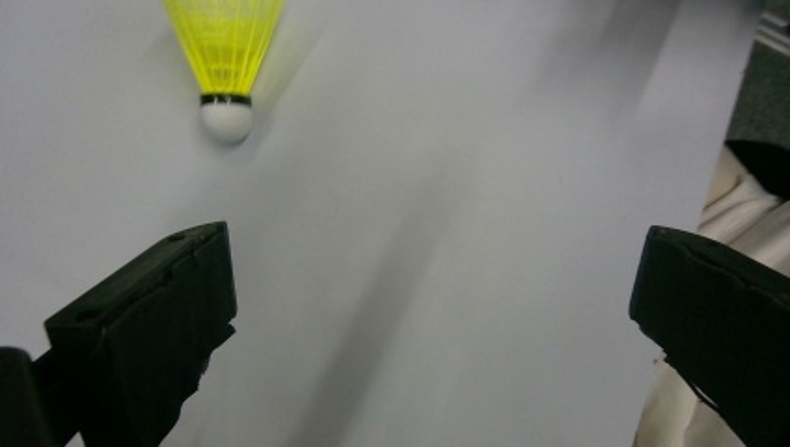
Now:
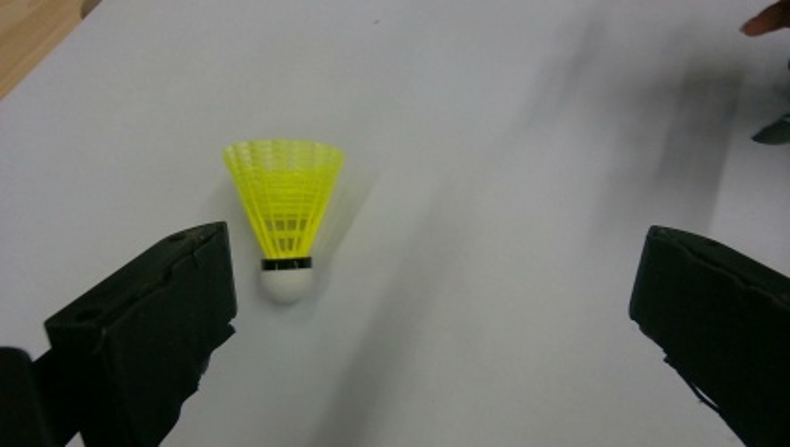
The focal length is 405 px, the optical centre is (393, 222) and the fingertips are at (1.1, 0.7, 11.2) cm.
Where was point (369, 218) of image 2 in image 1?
[313, 70]
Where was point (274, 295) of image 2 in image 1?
[214, 131]
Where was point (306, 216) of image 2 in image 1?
[243, 51]
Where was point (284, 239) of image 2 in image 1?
[219, 72]
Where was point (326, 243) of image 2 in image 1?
[269, 91]
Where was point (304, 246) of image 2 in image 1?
[242, 83]
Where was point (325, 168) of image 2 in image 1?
[259, 2]
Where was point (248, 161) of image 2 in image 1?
out of view
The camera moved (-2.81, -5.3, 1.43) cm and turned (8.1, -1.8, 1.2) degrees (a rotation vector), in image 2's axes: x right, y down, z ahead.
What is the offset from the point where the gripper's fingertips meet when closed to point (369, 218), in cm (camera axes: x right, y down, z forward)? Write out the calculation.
In image 1: (313, 70)
Lens distortion: small
Without the rotation = (313, 70) rotated by (-8.1, 1.8, -1.2) degrees = (327, 135)
Disparity in y = 135 - 218 = -83 px
Pixels from centre = 135 - 222 = -87 px
Depth = (focal length * move down - pixels from centre * move ahead) / disparity = (405 * (-5.3) - (-87) * 1.43) / (-83) = (-2146.5 - (-124.41)) / (-83) = -2022.09 / (-83) = 24.4 cm
Right of the camera = (x - centre x) * depth / focal length = (369 - 393) * 24.4 / 405 = -1.4 cm
Down from the camera = (y - centre y) * depth / focal length = (218 - 222) * 24.4 / 405 = -0.2 cm
From the fingertips = (right, down, depth) - fingertips = (-1.4, -0.2, 24.4) - (1.1, 0.7, 11.2) = (-2.5, -0.9, 13.2) cm
Is that point where the fingertips would close? no
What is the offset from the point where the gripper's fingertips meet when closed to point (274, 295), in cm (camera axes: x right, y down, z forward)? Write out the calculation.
In image 1: (214, 131)
Lens distortion: small
Without the rotation = (214, 131) rotated by (-8.1, 1.8, -1.2) degrees = (231, 194)
Disparity in y = 194 - 295 = -101 px
Pixels from centre = 194 - 222 = -28 px
Depth = (focal length * move down - pixels from centre * move ahead) / disparity = (405 * (-5.3) - (-28) * 1.43) / (-101) = (-2146.5 - (-40.04)) / (-101) = -2106.46 / (-101) = 20.9 cm
Right of the camera = (x - centre x) * depth / focal length = (274 - 393) * 20.9 / 405 = -6.1 cm
Down from the camera = (y - centre y) * depth / focal length = (295 - 222) * 20.9 / 405 = 3.8 cm
From the fingertips = (right, down, depth) - fingertips = (-6.1, 3.8, 20.9) - (1.1, 0.7, 11.2) = (-7.2, 3.1, 9.7) cm
Is that point where the fingertips would close? no
